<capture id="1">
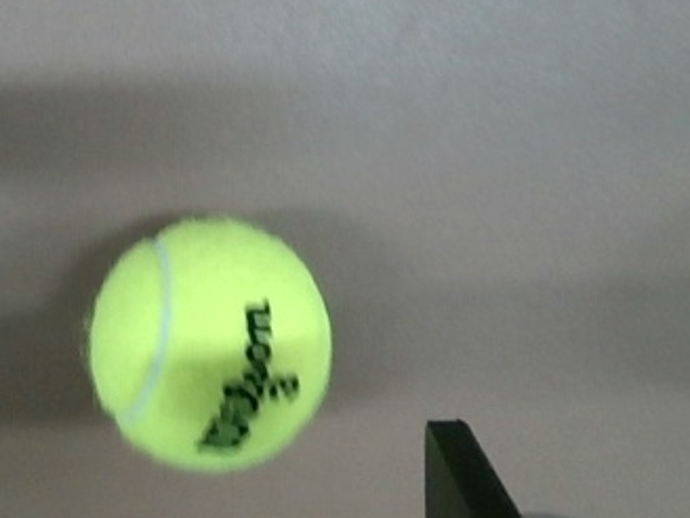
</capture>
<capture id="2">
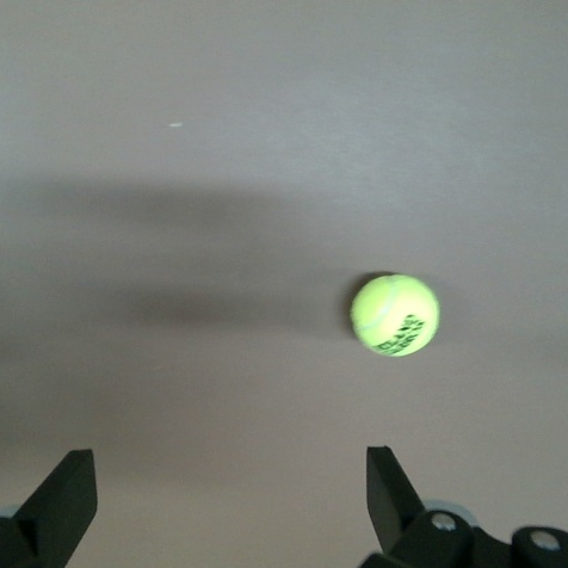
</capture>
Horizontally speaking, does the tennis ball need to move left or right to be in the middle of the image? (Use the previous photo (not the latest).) right
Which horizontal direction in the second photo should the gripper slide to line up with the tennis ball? right
